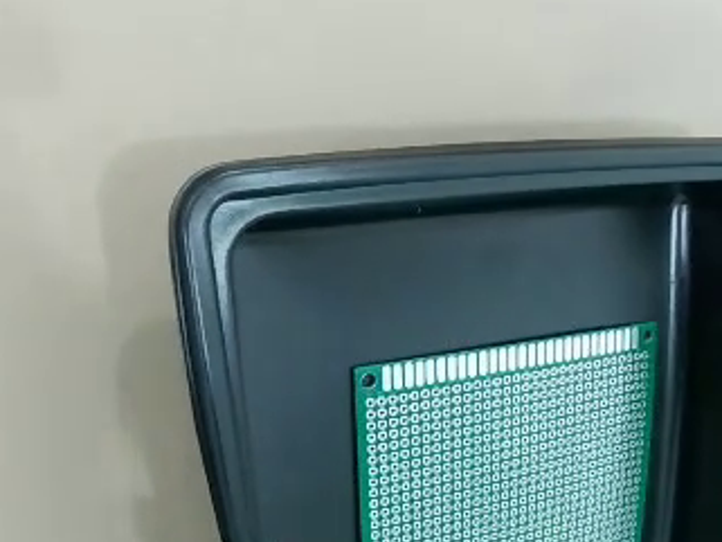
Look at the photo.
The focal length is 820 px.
Checking: how far is the spot at pixel (509, 453) from the spot at pixel (205, 55)? Give it in inches. Answer: ~3.9 inches
I want to know how far the spot at pixel (585, 228) is from the spot at pixel (612, 356). Give it in inches. Answer: ~1.1 inches
In this picture, how far from the camera is the spot at pixel (682, 480)? Give it in inches. Answer: Maybe 7.0 inches.
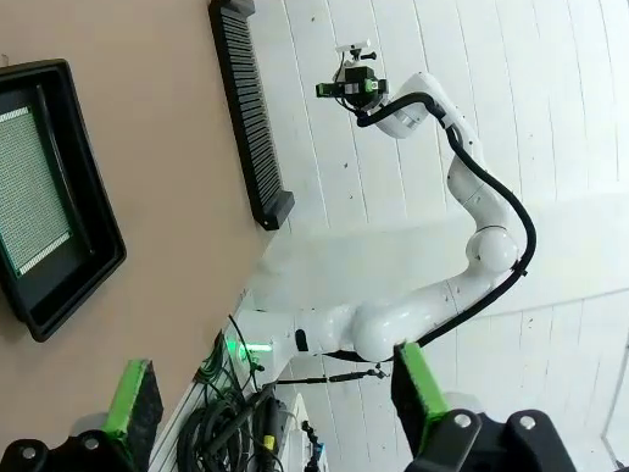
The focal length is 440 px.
Checking: how far is the spot at pixel (428, 426) from the spot at pixel (230, 44)? Give it in inches. Answer: ~31.2 inches
I want to know how far the spot at pixel (591, 311) is from the spot at pixel (71, 39). Give it in inches. Answer: ~95.6 inches
In this picture, how far from the camera is the spot at pixel (145, 393)? Give it in inches. Answer: Maybe 4.5 inches.
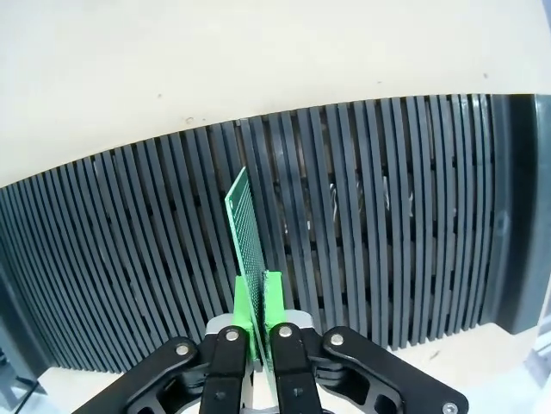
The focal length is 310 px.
Checking: how far is the spot at pixel (436, 314) from the spot at pixel (521, 76)? Give it in inches. Answer: ~7.5 inches
I want to know how far the spot at pixel (525, 269) is from the spot at pixel (201, 211). Give it in inches. Answer: ~8.8 inches
In this picture, how far from the camera is the spot at pixel (201, 211)? Give it in inches. Answer: Maybe 7.2 inches.
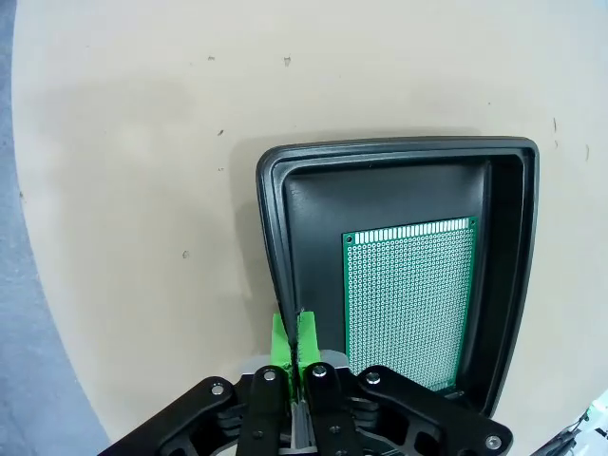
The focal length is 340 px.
Checking: how far is the spot at pixel (398, 289) from the spot at pixel (502, 317)? Give it in inches. Answer: ~2.7 inches
I want to know how far the spot at pixel (239, 239) is from the spot at pixel (417, 108). Give it in inches. Answer: ~4.1 inches
In this picture, how far from the camera is the spot at pixel (201, 277)? Give it in inches. Answer: Maybe 5.7 inches.
